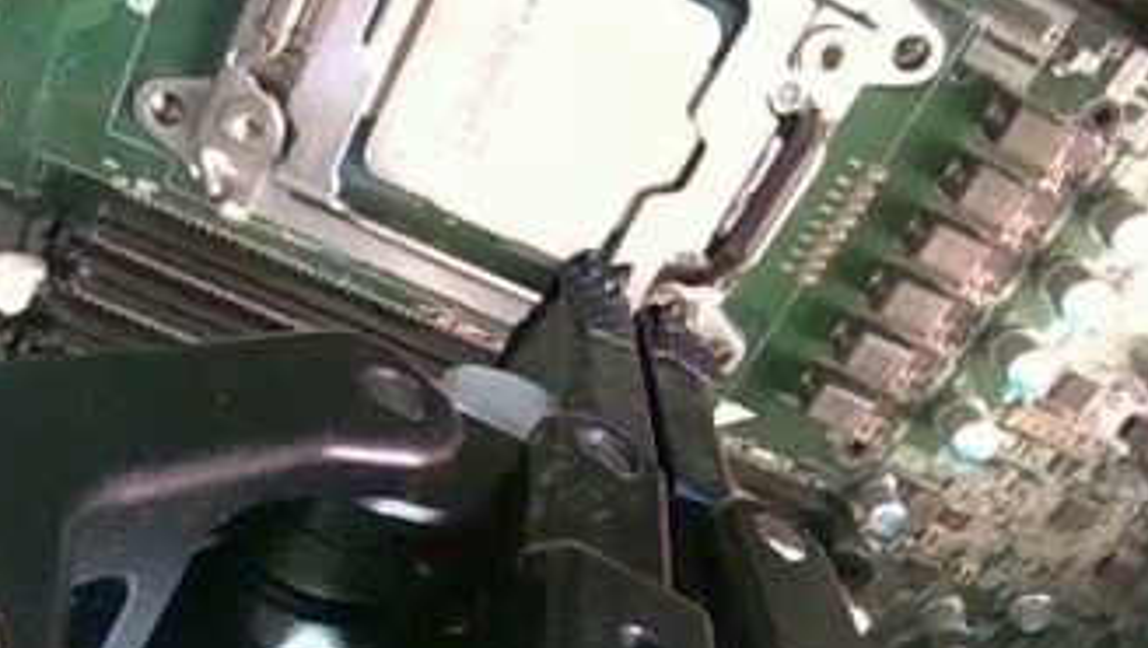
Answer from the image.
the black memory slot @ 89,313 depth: 9 inches
